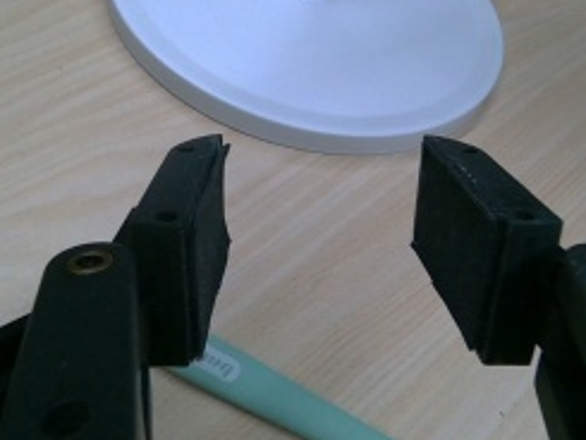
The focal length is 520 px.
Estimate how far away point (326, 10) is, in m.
0.26
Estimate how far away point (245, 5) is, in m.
0.25
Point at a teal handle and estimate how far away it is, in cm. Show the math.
Position in the image: (228, 374)
Edges: (291, 431), (312, 393)
Size in the image = √((312 − 291)² + (431 − 393)²) = 43 px
True size ≈ 1.2 cm
Depth = focal length × true size / size in the image = 520 × 1.2 / 43 = 14.5 cm
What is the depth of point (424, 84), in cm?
24.6
